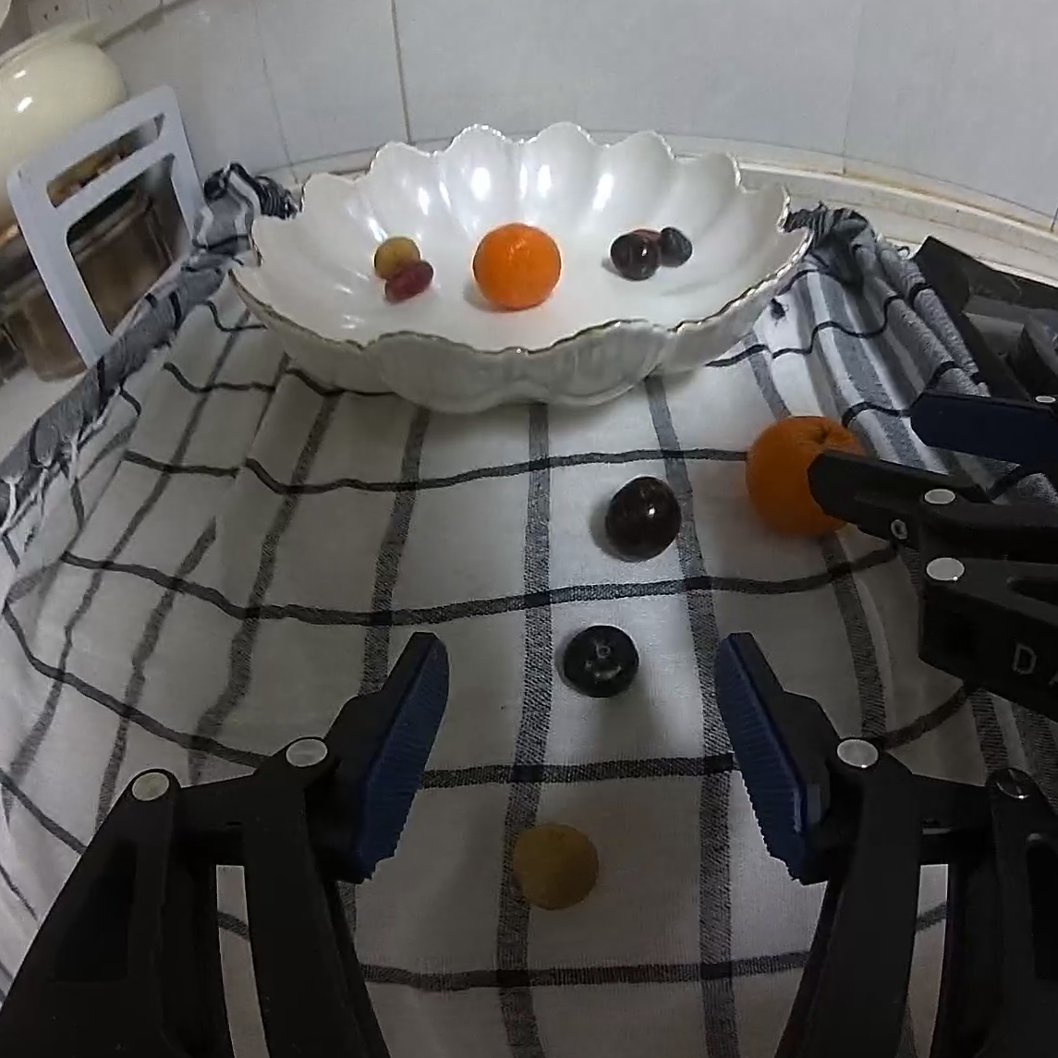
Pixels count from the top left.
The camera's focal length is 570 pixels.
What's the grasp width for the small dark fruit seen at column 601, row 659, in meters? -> 0.023 m
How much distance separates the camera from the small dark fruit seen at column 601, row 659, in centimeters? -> 16.0 cm
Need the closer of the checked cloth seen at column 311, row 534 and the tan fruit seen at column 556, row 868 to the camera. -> the tan fruit
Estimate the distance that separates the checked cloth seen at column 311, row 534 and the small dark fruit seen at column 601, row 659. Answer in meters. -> 0.121 m
